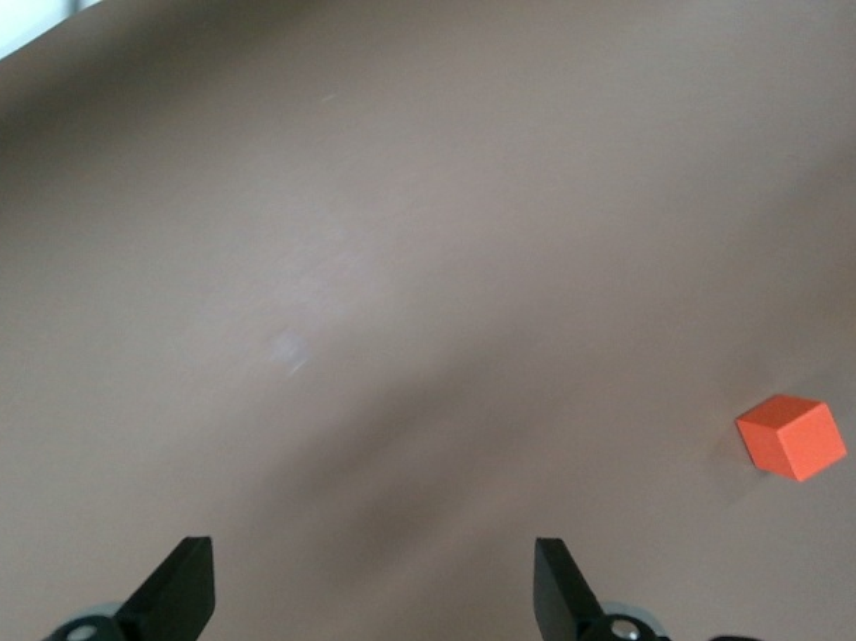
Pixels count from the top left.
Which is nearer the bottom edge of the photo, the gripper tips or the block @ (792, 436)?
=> the gripper tips
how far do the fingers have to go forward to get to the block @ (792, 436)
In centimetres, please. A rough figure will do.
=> 27
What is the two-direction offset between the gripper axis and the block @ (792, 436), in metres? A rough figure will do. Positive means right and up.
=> (+0.32, -0.04)
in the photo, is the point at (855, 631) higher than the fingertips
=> no
